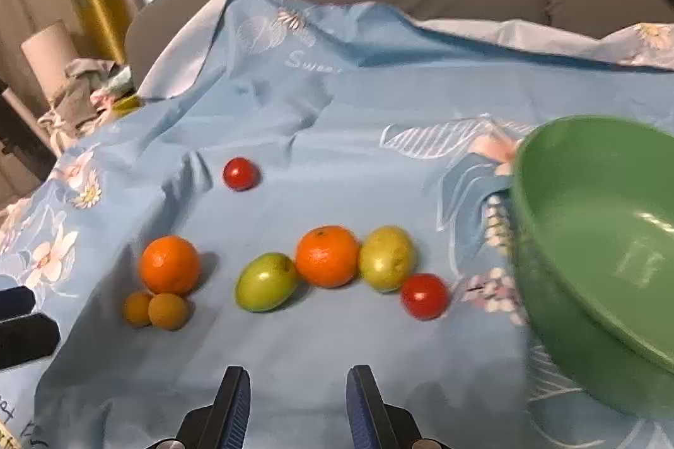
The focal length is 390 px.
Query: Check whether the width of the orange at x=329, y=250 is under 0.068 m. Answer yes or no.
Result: Yes.
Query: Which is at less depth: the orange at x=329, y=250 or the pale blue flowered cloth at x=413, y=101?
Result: The orange.
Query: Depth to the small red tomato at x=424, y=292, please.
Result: 0.212 m.
